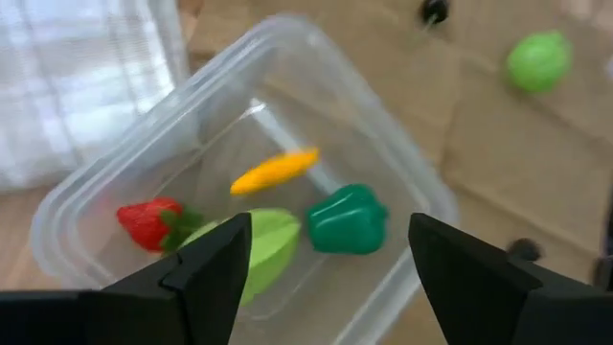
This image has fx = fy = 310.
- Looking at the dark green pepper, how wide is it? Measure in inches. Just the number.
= 2.2
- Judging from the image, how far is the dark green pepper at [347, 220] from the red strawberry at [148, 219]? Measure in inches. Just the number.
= 4.7
